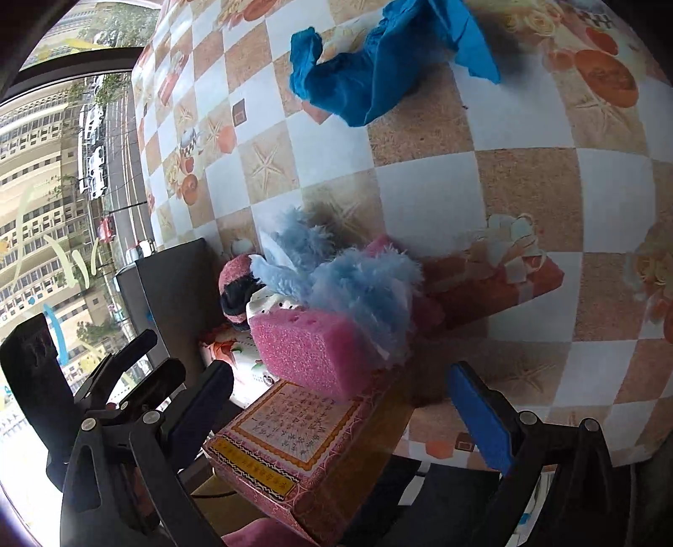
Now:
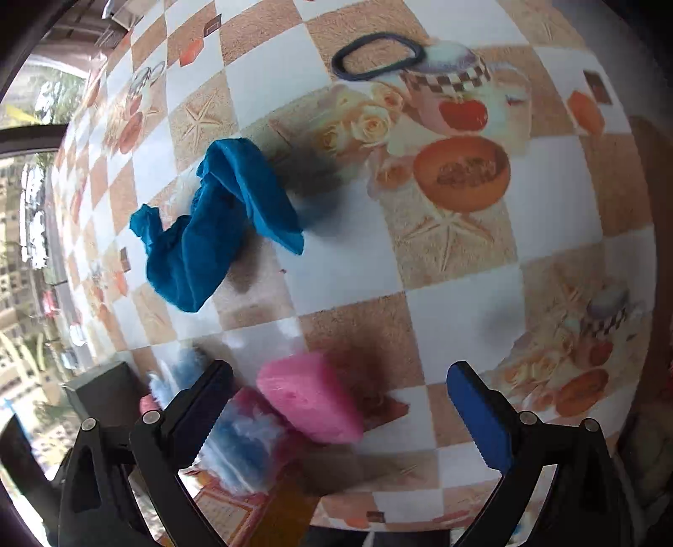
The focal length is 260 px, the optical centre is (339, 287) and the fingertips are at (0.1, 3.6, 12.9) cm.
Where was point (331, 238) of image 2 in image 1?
[515, 90]
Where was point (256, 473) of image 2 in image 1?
[389, 330]
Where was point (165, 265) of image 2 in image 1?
[327, 80]
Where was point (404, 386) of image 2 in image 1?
[564, 249]
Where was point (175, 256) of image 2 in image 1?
[341, 75]
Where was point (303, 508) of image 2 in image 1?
[398, 421]
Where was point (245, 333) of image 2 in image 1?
[403, 169]
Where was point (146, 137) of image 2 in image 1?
[287, 3]
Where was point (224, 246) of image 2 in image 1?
[403, 73]
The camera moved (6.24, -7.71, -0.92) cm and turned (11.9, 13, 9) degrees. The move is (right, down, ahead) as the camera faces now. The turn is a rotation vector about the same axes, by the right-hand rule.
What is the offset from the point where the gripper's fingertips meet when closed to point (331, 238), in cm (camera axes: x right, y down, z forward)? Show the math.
Same point in image 1: (515, 90)
Lens distortion: too large to triangulate
Depth by eye ≈ 13.9 cm
Right of the camera = (x − centre x) × depth ÷ focal length = (331 − 339) × 13.9 ÷ 260 = -0.4 cm
Down from the camera = (y − centre y) × depth ÷ focal length = (238 − 287) × 13.9 ÷ 260 = -2.6 cm
From the fingertips = (right, down, depth) − fingertips = (-0.4, -2.6, 13.9) − (0.1, 3.6, 12.9) = (-0.5, -6.2, 1.0) cm
Between the fingers? no
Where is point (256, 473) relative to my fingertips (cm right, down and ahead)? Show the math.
Same point in image 1: (389, 330)
Lens distortion: too large to triangulate
Depth by eye ≈ 13.7 cm
Right of the camera ≈ -5.6 cm
Down from the camera ≈ 12.6 cm
From the fingertips = (right, down, depth) − fingertips = (-5.6, 12.6, 13.7) − (0.1, 3.6, 12.9) = (-5.7, 9.0, 0.8) cm
Between the fingers? no
